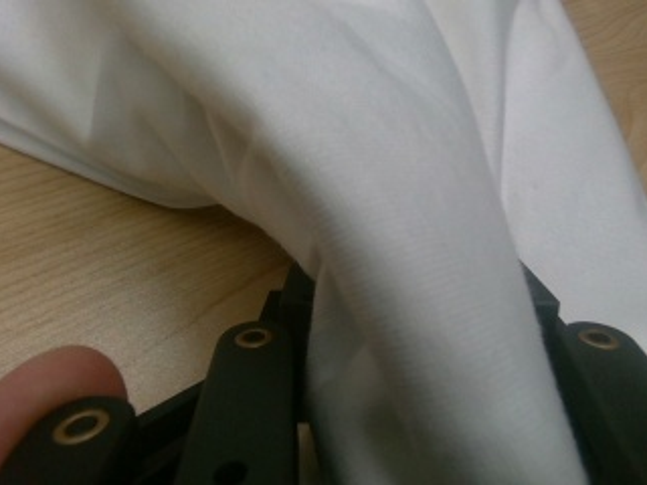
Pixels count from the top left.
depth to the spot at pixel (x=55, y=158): 11.8 cm
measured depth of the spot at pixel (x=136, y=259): 11.3 cm
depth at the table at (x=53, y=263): 10.8 cm
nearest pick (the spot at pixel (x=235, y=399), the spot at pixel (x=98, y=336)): the spot at pixel (x=235, y=399)
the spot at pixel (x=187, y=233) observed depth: 12.0 cm
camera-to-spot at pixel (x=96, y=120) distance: 11.1 cm
